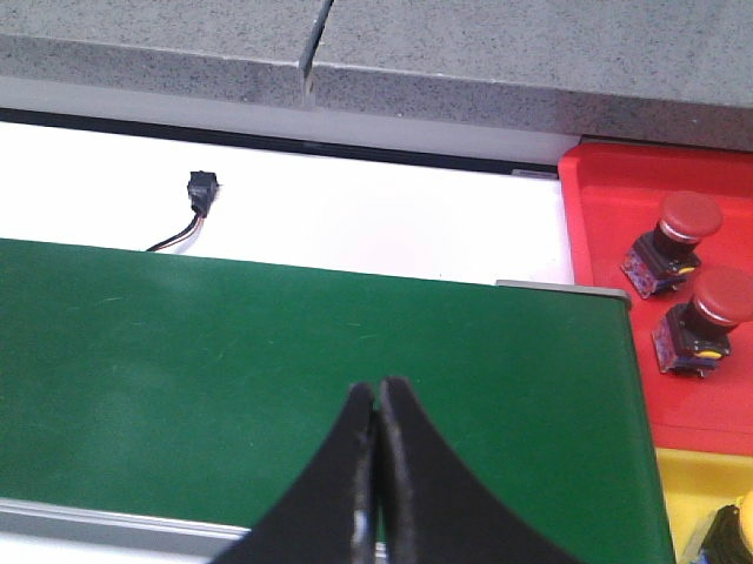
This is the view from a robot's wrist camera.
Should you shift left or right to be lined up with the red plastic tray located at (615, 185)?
The red plastic tray located at (615, 185)? right.

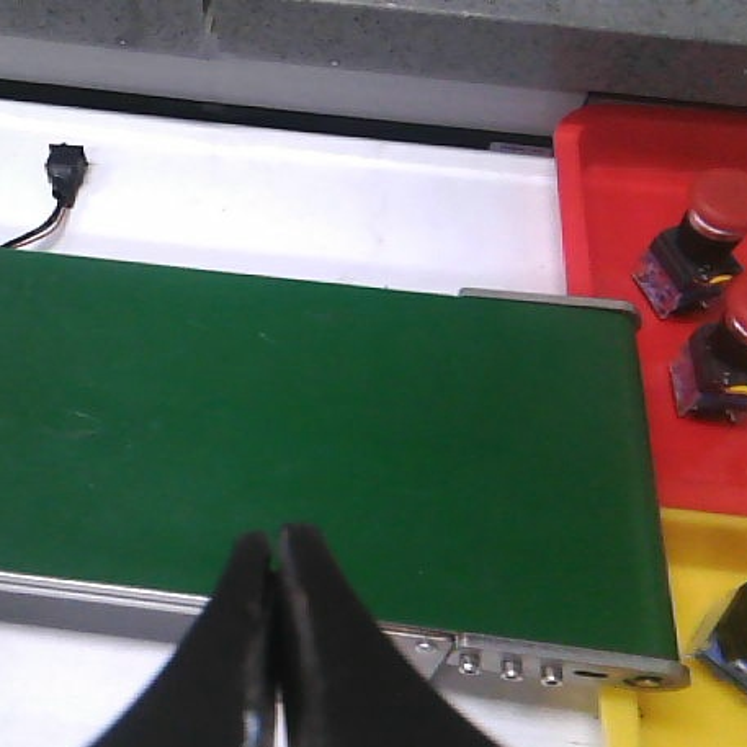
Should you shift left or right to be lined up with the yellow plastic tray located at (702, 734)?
The yellow plastic tray located at (702, 734)? right.

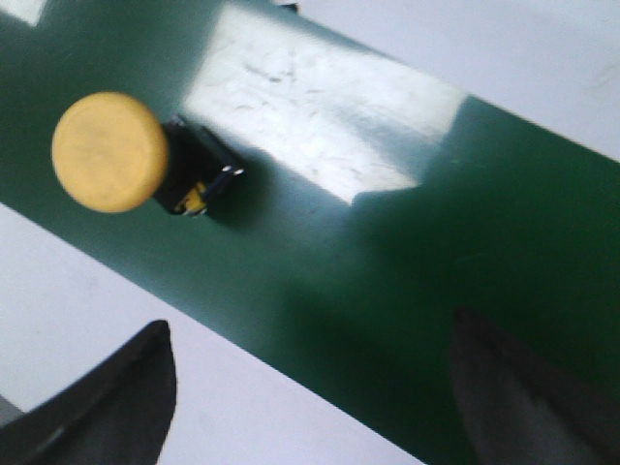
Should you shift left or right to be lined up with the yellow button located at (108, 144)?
The yellow button located at (108, 144)? left.

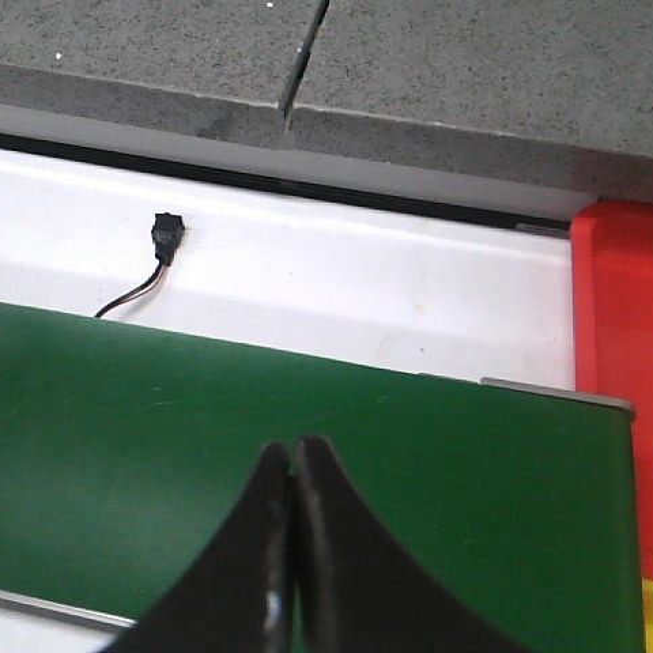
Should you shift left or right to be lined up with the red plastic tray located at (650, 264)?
The red plastic tray located at (650, 264)? right.

